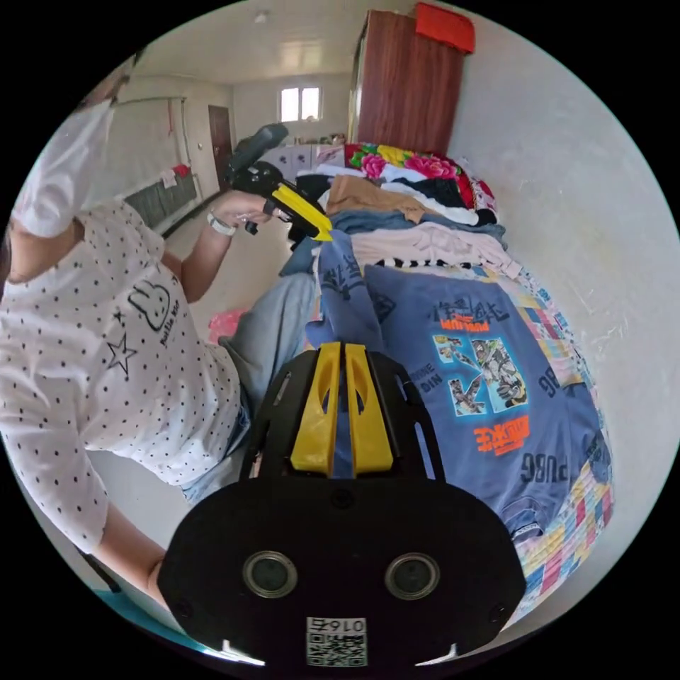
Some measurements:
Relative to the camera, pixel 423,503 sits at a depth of 1.6 in.
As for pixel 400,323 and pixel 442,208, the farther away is pixel 442,208.
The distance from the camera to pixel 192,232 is 84.4 in.
